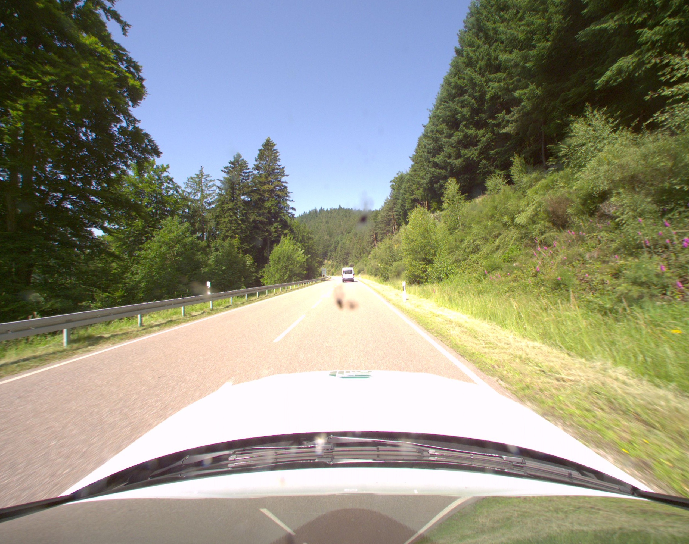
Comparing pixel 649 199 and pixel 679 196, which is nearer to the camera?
pixel 679 196

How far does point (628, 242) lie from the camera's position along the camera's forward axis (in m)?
7.27

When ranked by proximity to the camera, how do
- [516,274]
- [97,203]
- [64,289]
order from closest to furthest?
[516,274] → [64,289] → [97,203]

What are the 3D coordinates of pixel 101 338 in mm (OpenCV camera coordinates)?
(-5966, 1614, 6549)

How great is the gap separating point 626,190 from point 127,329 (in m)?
16.2

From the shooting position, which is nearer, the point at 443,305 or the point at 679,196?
the point at 679,196

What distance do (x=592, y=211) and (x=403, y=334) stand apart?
31.2 ft

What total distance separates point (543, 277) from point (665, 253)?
3.35 meters

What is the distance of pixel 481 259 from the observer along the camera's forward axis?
14104 millimetres

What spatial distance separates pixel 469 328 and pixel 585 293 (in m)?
3.38

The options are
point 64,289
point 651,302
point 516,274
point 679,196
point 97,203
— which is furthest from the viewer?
point 97,203

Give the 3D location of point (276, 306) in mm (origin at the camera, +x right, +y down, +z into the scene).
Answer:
(-3363, 1661, 13097)

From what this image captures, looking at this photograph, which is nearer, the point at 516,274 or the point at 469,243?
the point at 516,274

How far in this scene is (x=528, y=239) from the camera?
13.0 m

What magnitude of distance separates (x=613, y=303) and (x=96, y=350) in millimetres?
11253

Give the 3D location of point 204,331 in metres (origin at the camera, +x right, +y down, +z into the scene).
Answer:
(-3.93, 1.63, 7.43)

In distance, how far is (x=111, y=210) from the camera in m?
18.8

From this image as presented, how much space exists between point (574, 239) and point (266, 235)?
43.6 m

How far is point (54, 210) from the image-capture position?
547 inches

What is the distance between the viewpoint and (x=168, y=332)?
7.35 metres

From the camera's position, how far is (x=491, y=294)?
1070 centimetres

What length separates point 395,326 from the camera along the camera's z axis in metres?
7.47

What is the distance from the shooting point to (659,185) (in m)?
7.10
